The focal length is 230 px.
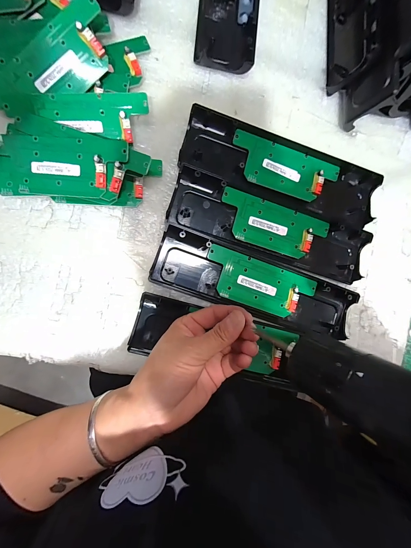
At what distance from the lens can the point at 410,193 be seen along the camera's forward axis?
32.5 centimetres

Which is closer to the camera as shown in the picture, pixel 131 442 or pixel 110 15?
pixel 131 442

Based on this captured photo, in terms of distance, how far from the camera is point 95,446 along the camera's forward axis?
18.6cm

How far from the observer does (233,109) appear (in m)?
0.28

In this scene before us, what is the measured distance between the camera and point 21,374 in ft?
3.12

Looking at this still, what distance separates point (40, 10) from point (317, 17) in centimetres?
32.8

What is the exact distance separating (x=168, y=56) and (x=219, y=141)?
11.2 centimetres

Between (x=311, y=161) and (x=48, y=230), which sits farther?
(x=311, y=161)

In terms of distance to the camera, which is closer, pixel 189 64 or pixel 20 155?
pixel 20 155

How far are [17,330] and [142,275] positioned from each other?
0.14m

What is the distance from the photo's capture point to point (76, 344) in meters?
0.26

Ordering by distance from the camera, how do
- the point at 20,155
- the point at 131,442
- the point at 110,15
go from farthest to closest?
1. the point at 110,15
2. the point at 20,155
3. the point at 131,442

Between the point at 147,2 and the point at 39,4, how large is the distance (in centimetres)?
11.5

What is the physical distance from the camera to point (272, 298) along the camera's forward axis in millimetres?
280

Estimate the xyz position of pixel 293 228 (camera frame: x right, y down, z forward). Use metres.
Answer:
(0.107, -0.056, 0.286)

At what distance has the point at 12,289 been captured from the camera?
0.801 feet

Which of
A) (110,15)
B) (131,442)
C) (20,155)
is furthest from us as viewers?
(110,15)

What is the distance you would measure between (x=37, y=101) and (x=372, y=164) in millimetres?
398

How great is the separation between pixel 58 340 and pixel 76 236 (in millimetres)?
114

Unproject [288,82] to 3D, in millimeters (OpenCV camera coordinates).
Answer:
(104, -240, 295)

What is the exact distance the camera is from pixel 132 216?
266mm

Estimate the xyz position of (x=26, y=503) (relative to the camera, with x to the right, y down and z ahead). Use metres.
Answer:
(-0.149, 0.191, 0.196)

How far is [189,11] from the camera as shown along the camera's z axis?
0.28 m
